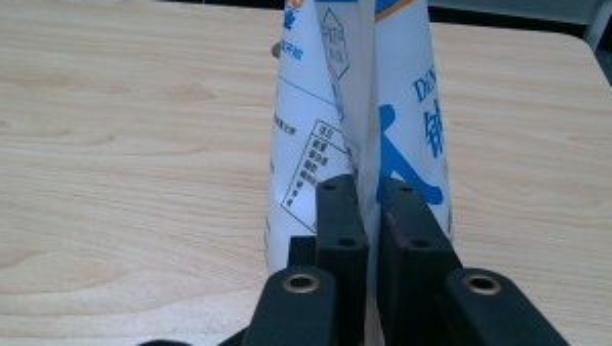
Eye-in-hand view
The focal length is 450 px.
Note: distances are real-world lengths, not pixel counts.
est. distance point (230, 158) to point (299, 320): 22.3 centimetres.
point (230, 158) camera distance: 27.8 centimetres.
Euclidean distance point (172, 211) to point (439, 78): 22.4 centimetres.
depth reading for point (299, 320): 6.2 centimetres.
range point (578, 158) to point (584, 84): 10.1 centimetres.
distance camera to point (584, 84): 33.5 centimetres.
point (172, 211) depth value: 24.4 centimetres.
